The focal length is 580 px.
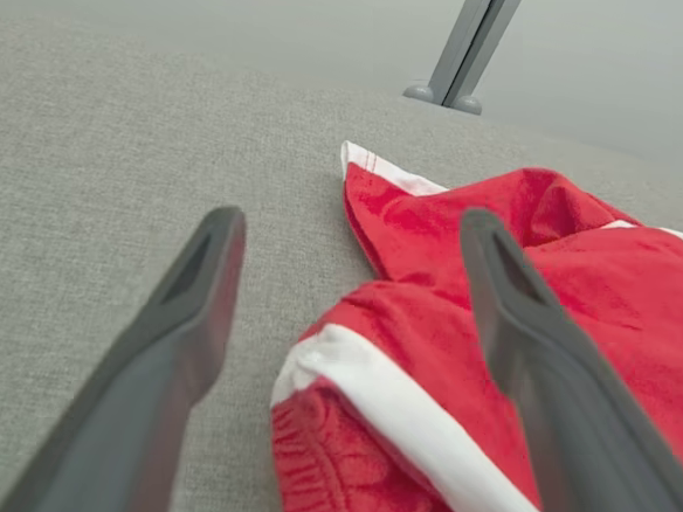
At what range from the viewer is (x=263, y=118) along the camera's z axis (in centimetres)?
33.6

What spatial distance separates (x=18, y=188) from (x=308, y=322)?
13.6 cm

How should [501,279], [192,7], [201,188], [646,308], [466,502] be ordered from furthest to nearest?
[192,7] → [201,188] → [646,308] → [466,502] → [501,279]

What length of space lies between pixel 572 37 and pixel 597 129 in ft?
0.50

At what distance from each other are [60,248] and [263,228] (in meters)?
0.08

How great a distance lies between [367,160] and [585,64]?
21.85 inches

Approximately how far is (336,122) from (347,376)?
9.22 inches

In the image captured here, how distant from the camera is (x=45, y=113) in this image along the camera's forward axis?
0.944 ft

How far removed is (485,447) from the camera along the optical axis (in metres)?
0.16

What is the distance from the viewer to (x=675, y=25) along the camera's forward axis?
66.5cm

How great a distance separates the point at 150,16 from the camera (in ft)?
2.16

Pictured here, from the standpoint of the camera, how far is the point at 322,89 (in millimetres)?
385

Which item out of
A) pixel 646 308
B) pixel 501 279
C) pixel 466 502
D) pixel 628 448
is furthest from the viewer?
pixel 646 308

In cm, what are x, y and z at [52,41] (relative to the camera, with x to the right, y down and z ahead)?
(-17.7, -13.1, 34.3)

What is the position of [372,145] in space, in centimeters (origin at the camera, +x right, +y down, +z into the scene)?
(1.9, -6.7, 34.3)

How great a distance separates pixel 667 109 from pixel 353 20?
45.4 cm

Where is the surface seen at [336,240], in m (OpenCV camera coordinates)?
(-0.002, -0.008, 0.275)

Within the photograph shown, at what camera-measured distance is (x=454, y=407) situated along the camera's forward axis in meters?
0.16

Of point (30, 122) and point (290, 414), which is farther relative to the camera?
point (30, 122)

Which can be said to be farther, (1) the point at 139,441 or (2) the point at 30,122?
(2) the point at 30,122

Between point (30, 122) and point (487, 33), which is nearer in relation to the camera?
point (30, 122)

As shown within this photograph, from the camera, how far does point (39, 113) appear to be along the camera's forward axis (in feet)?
0.94

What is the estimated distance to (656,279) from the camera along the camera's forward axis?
21.1 centimetres
